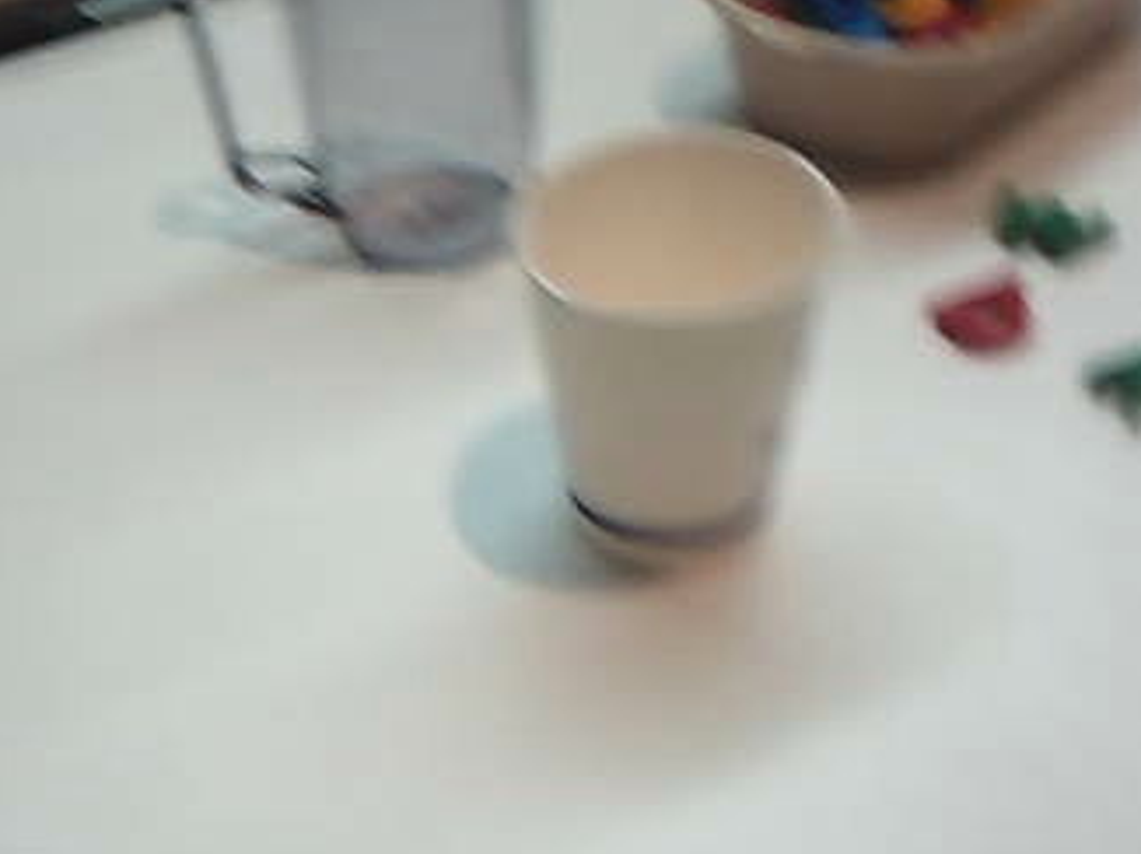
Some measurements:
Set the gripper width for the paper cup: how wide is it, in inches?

2.3

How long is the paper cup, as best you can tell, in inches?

3.8

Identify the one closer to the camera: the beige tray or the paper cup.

paper cup

